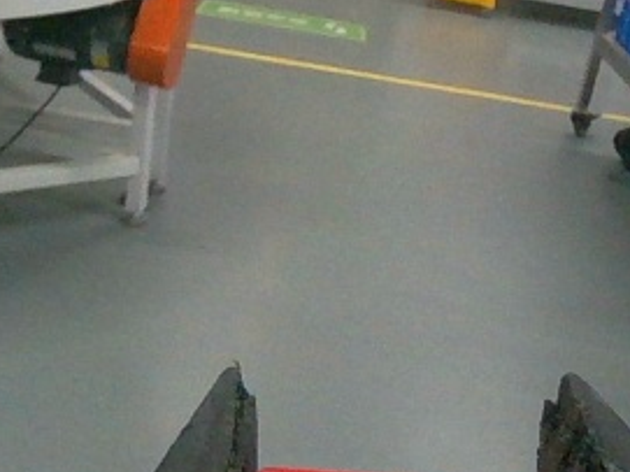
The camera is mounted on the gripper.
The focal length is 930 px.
Guess how far the surface at <147, 170> is from the lens. Measure in m. Just the number.
2.31
What distance is there between the surface at <154, 24> and the surface at <147, 170>, in m? Just the number.
0.45
Which one's nearer, the surface at <575, 417> or the surface at <154, 24>?
surface at <575, 417>
Distance from camera to the surface at <140, 15>: does it exceed 3 meters? Answer yes or no.
No.
